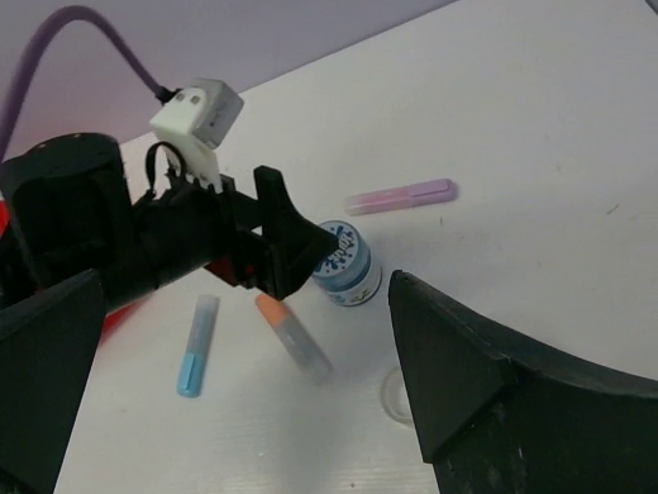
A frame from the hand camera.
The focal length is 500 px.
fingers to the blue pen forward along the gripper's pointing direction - 5.1 in.
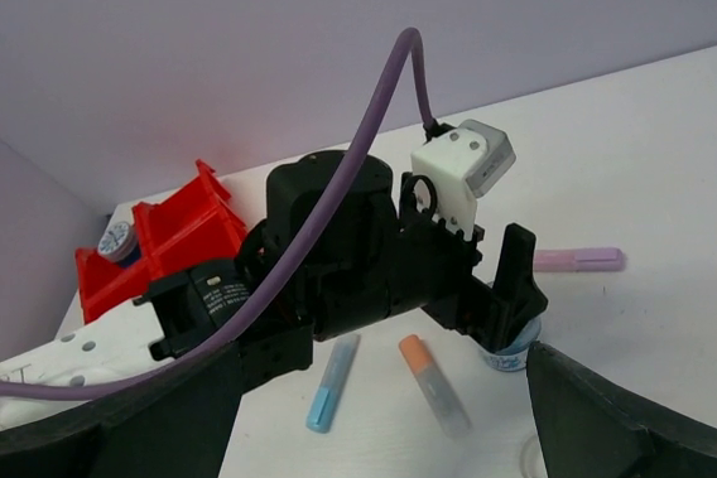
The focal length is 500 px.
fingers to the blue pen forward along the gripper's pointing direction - 6.6 in.
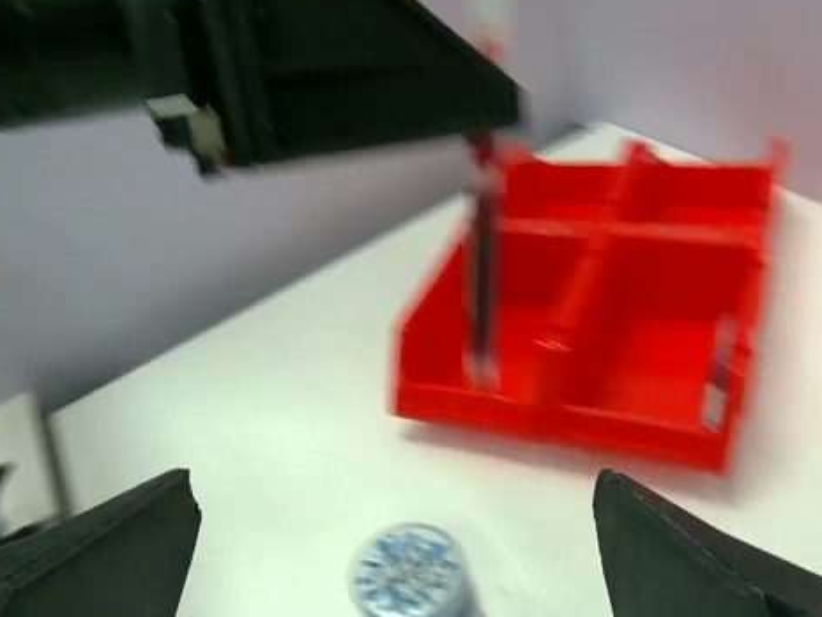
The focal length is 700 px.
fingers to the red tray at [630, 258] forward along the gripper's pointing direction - 13.8 in.
